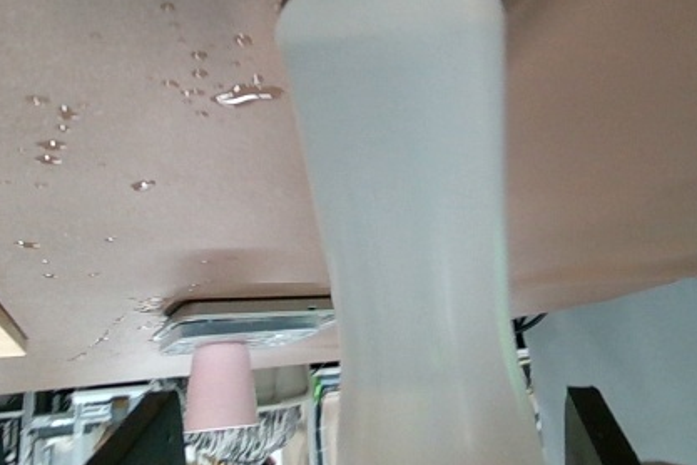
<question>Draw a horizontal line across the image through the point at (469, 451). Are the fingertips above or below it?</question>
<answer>above</answer>
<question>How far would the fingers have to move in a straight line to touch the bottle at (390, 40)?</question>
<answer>9.0 centimetres</answer>
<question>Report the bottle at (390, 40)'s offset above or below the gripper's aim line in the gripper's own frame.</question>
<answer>up 8.9 centimetres</answer>
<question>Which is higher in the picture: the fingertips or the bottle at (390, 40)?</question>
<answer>the bottle at (390, 40)</answer>
